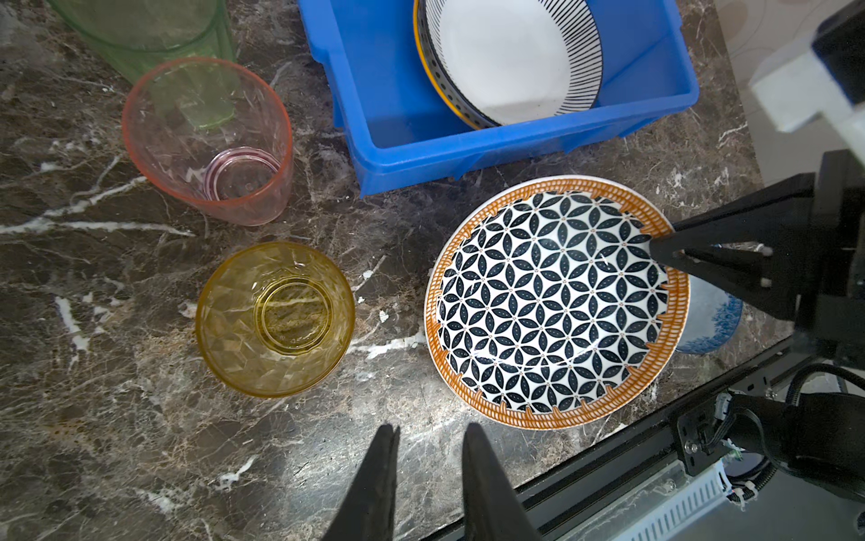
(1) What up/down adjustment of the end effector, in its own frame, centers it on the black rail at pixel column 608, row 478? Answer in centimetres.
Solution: 26.2 cm down
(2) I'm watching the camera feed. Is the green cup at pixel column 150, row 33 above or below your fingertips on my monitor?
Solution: above
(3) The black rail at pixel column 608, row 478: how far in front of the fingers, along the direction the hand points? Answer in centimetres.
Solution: 14.3 cm
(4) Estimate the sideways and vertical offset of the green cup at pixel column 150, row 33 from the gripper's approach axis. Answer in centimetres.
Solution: 15.4 cm left, then 12.3 cm up
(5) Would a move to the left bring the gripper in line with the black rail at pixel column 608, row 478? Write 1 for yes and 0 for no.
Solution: 0
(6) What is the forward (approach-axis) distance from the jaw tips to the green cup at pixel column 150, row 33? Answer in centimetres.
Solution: 14.8 cm
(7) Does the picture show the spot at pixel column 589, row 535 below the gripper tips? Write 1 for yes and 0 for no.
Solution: 1
